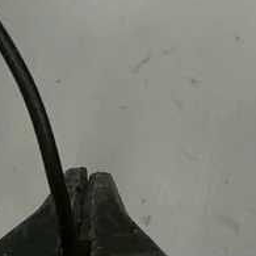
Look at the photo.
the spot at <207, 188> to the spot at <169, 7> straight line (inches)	5.2
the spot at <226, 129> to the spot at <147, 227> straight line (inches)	3.4
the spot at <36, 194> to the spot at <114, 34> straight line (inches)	4.8
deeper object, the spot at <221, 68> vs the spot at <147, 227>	spot at <221, 68>
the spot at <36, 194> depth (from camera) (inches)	11.3
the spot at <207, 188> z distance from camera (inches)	12.4
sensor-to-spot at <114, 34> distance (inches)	13.4
